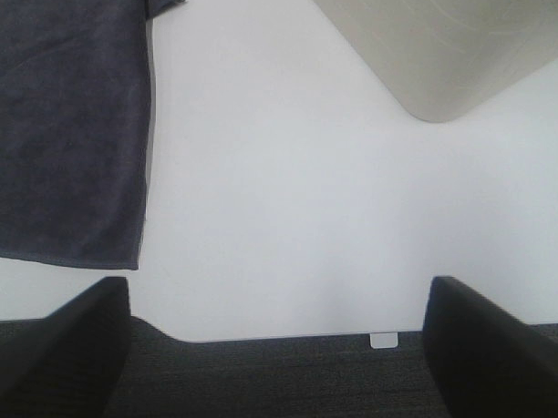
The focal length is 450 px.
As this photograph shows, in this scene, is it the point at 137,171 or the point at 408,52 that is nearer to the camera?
the point at 408,52

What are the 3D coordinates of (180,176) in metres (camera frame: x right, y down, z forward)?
(-0.088, -0.029, 0.405)

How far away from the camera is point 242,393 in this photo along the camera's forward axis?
34.6 centimetres

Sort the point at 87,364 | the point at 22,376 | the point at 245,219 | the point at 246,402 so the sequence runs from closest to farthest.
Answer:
the point at 22,376 < the point at 87,364 < the point at 246,402 < the point at 245,219

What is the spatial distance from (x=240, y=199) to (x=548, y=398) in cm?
33.3

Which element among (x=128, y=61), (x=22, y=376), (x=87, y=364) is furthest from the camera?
(x=128, y=61)

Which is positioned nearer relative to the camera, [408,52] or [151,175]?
[408,52]

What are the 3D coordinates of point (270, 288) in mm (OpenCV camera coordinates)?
(-7, 64, 369)

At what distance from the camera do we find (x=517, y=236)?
1.223 feet

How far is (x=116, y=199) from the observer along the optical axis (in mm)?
396

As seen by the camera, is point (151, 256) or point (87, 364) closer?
point (87, 364)

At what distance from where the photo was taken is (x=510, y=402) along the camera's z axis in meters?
0.08

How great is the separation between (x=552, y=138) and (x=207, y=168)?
0.996 feet

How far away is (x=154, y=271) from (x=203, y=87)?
0.591 feet

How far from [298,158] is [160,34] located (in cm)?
19.9

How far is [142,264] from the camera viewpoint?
0.38 m

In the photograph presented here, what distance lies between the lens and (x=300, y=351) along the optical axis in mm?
353

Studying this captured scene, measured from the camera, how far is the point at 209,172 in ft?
1.33

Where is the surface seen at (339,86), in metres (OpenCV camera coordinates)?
(0.057, -0.116, 0.428)

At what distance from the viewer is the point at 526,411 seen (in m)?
0.08

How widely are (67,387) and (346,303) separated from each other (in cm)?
29.1

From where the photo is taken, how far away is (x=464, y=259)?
1.209 ft

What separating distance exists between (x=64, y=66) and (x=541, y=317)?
0.48 meters
